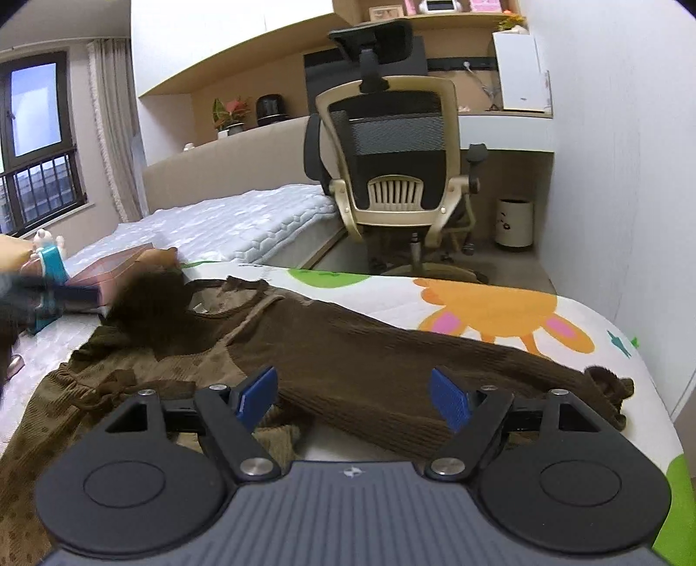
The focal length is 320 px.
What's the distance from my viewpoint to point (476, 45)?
1.34 m
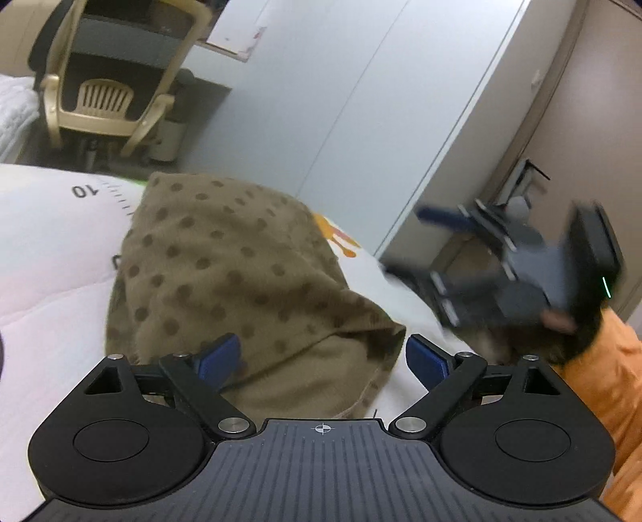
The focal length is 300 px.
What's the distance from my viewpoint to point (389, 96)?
0.78 m
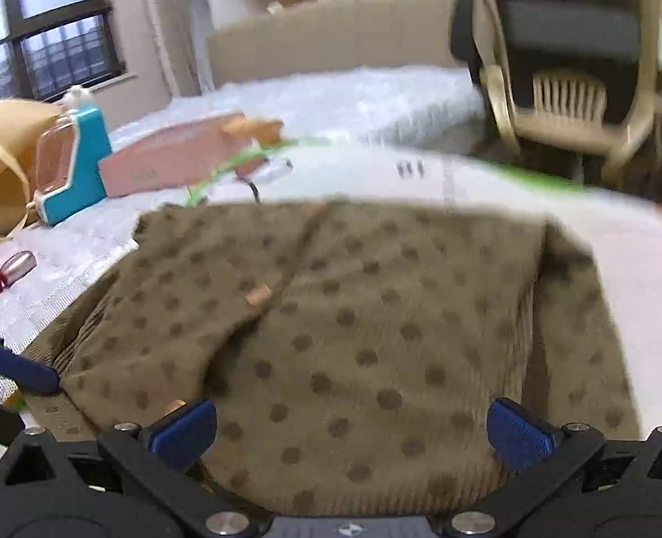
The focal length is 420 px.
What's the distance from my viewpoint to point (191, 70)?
2.49 m
